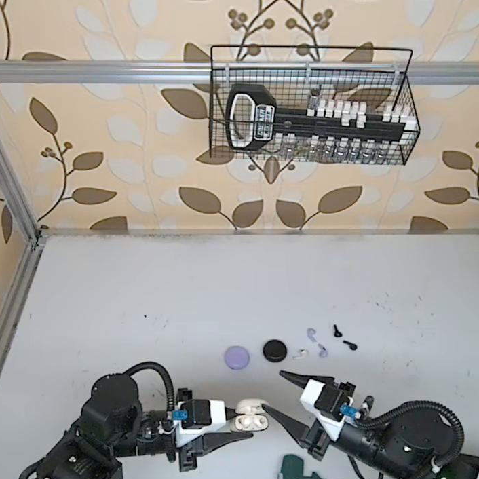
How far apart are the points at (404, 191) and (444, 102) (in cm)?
23.1
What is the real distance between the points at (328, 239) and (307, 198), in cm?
11.6
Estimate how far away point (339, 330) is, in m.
1.04
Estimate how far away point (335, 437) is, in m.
0.63
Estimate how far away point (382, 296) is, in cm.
110.7
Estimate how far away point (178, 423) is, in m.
0.60
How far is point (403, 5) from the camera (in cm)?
86.0
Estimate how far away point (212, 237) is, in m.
1.22
